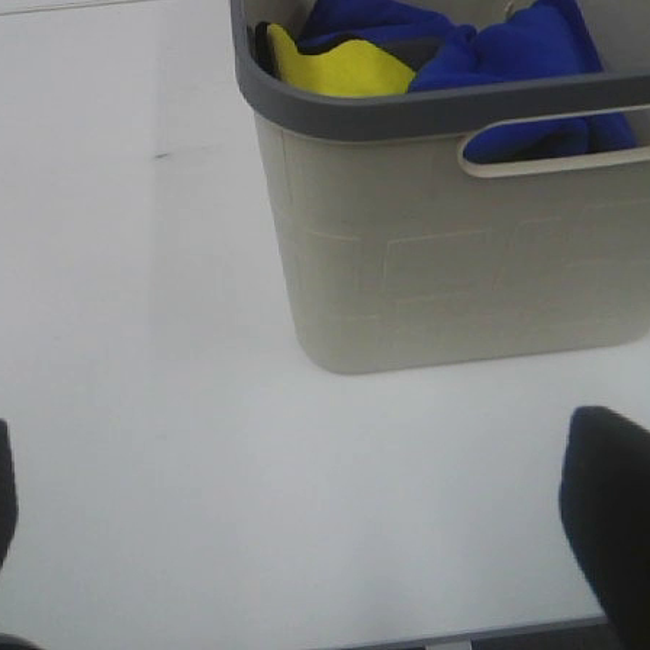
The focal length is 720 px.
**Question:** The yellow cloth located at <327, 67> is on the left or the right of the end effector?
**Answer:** Right.

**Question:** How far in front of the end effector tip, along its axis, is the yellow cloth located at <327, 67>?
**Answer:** 17.0 inches.

